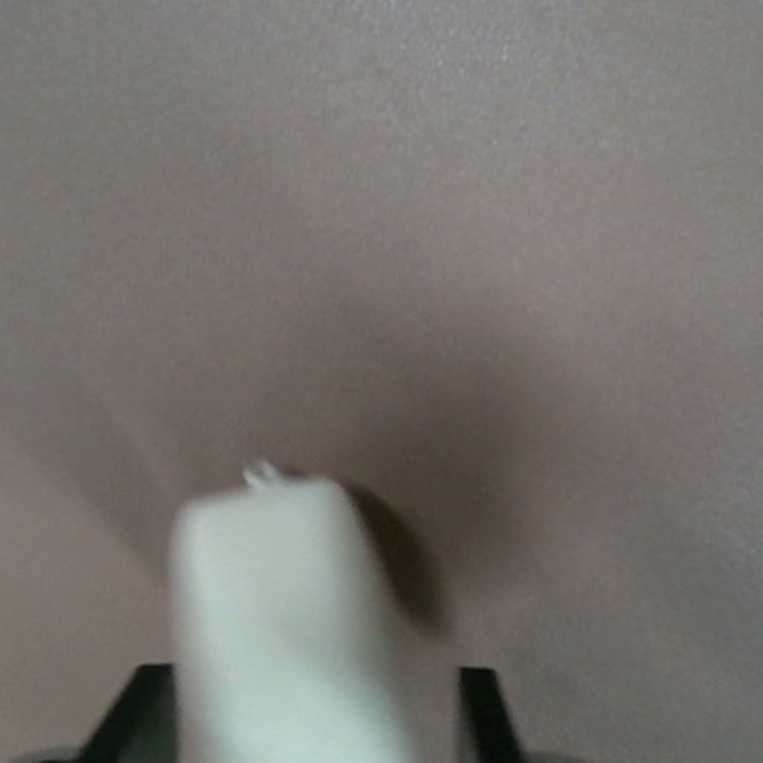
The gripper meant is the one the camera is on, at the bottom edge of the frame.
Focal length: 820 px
### The bun @ (x=289, y=645): nearer than 0.04 m to the end effector's fingertips?
Yes.

